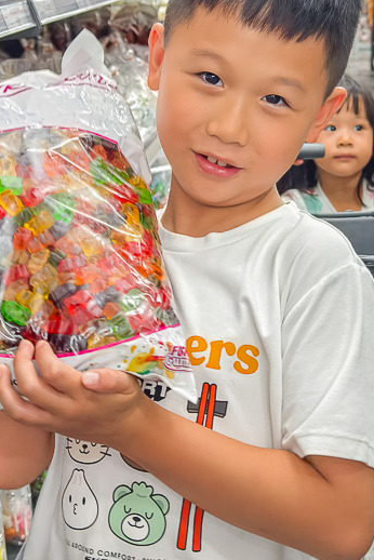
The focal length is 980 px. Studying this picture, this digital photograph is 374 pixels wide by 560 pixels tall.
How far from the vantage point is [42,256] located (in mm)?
838

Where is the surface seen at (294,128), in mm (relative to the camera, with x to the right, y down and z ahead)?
(99, -139, 893)

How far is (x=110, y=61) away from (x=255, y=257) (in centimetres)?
221

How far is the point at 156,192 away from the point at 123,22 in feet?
5.14

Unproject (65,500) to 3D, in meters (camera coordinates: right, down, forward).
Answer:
(-0.12, 0.22, 0.99)

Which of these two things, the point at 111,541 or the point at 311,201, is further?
the point at 311,201

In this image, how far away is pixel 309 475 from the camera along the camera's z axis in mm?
880

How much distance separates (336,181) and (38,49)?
38.0 inches

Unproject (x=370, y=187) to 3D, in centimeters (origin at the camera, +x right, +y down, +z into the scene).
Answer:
(48, -24, 254)

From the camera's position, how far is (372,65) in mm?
10627

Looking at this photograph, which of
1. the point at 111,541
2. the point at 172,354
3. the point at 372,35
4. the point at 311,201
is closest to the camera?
the point at 172,354

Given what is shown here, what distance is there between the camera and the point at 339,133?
236 centimetres

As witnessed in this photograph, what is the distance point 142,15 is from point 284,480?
293 cm

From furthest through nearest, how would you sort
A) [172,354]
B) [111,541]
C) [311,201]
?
[311,201], [111,541], [172,354]

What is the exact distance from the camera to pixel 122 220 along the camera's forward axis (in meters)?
0.87

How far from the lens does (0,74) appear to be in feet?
7.02

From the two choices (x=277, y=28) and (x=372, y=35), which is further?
(x=372, y=35)

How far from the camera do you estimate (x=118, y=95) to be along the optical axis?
983 mm

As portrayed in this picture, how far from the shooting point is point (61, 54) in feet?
9.11

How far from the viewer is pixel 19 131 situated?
86 cm

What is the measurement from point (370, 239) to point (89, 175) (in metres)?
1.27

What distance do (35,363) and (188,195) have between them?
0.27m

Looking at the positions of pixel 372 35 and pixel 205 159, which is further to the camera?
pixel 372 35
